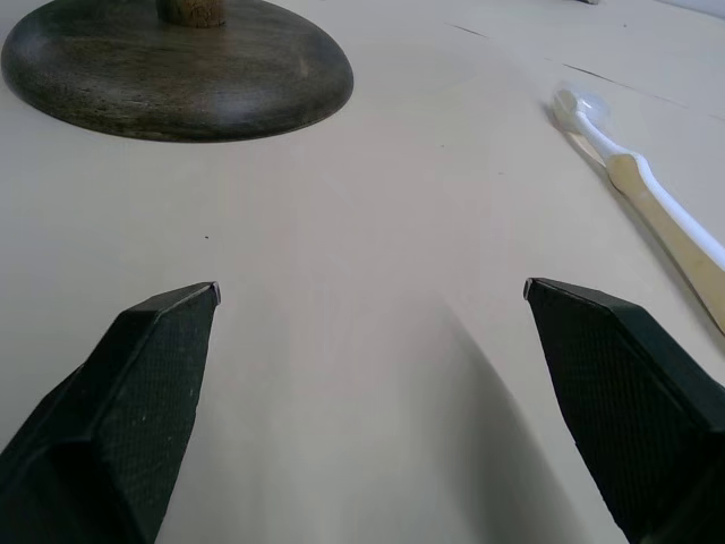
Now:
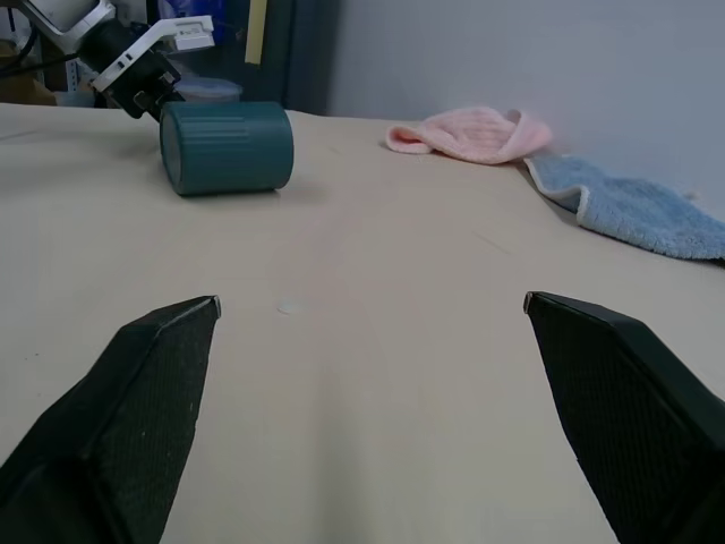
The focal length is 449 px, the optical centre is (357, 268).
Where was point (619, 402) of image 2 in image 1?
on the gripper
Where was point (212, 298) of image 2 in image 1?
on the gripper
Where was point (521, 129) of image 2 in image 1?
out of view
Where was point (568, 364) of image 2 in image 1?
on the gripper
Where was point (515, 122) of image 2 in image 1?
out of view
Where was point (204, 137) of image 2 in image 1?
out of view
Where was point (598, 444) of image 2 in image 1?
on the gripper
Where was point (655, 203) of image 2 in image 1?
out of view
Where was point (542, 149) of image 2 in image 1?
out of view
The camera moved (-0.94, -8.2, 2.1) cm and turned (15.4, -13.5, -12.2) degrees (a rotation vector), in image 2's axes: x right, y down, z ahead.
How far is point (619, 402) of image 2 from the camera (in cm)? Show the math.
In image 1: it moves with the camera, so can't triangulate
Depth ≈ 6.9 cm
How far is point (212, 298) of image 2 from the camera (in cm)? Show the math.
In image 1: it moves with the camera, so can't triangulate
Depth ≈ 9.7 cm
